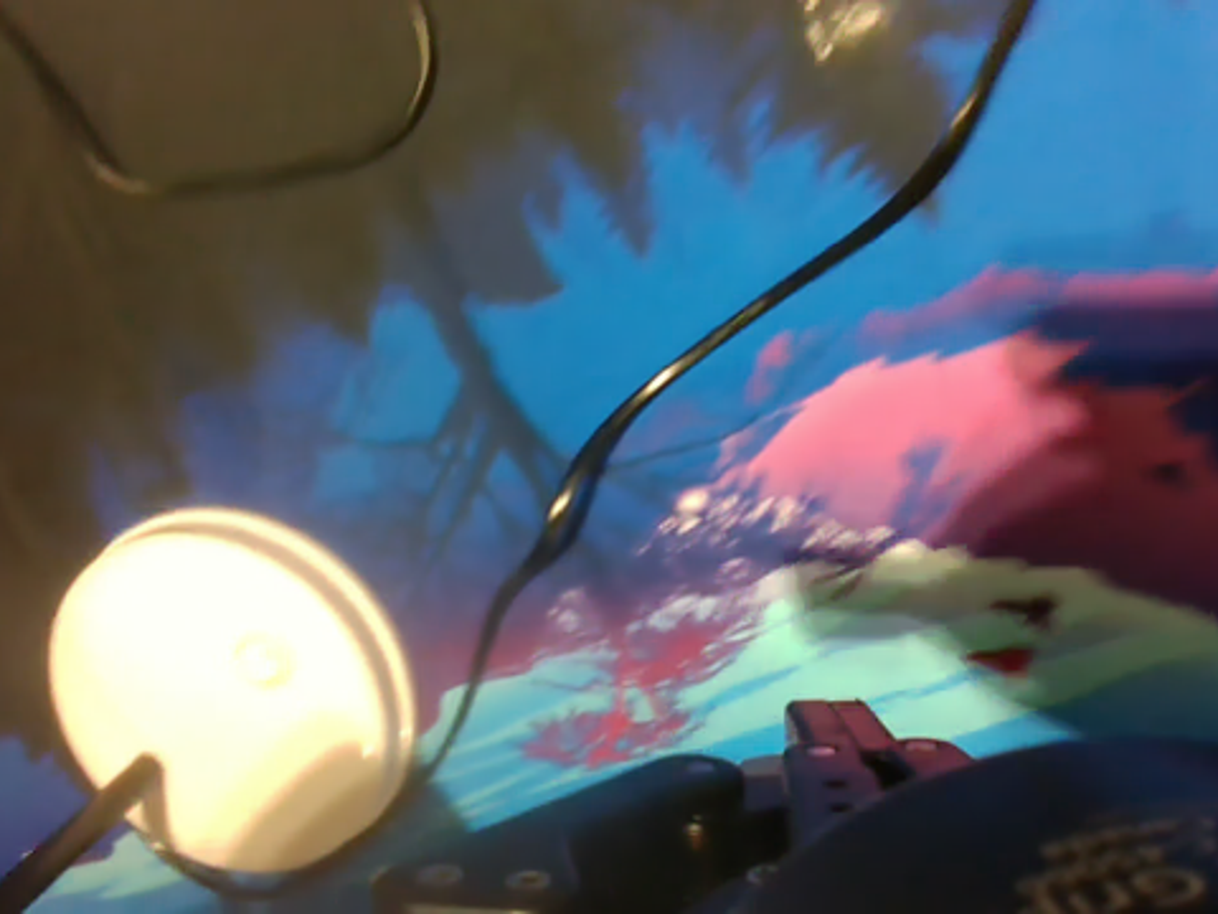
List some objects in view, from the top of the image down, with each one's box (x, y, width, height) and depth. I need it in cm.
- black cable: [56, 0, 982, 901]; 39.6 cm
- round white lamp: [51, 508, 365, 365]; 41.1 cm

